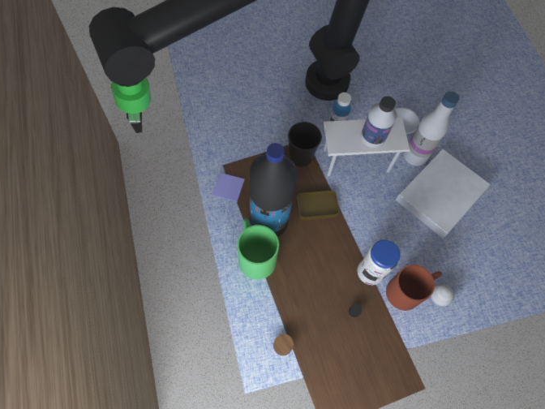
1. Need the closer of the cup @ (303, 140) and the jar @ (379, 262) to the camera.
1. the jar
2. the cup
1. the jar
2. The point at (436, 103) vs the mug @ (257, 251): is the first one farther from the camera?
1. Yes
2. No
1. Yes
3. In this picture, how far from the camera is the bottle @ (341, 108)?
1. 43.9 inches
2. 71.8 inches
1. 43.9 inches
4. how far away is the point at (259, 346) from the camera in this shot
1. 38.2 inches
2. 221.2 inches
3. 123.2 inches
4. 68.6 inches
1. 38.2 inches
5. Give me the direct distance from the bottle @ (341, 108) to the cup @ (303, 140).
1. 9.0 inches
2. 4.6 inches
2. 4.6 inches
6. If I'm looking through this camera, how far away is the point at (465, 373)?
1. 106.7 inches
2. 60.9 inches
2. 60.9 inches
